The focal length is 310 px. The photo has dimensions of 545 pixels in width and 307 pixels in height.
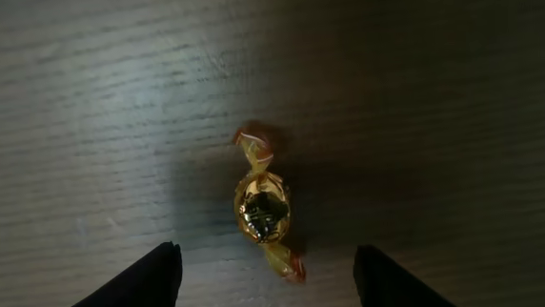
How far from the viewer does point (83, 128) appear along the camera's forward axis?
0.11 m

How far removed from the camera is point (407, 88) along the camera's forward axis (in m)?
0.11

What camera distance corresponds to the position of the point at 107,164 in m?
0.11

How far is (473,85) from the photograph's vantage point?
112mm

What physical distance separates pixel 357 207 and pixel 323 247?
0.02 meters

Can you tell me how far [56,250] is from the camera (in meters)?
0.12

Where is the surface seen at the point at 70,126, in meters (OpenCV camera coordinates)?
(-0.071, -0.010, 0.108)

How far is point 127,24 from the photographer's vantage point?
101 mm

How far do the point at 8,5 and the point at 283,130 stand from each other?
0.10 meters

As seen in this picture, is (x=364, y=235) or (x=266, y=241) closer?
(x=266, y=241)

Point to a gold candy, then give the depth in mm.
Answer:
(265,209), 101 mm

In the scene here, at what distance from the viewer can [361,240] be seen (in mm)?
126

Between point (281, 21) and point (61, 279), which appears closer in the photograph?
point (281, 21)

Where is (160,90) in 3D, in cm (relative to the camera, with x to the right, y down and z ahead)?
(-3.8, -2.2, 10.6)

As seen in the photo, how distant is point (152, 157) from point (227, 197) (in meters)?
0.03

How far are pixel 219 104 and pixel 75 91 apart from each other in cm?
4.9

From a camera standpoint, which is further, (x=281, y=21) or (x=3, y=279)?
(x=3, y=279)

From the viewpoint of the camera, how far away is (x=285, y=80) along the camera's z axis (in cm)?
10.8
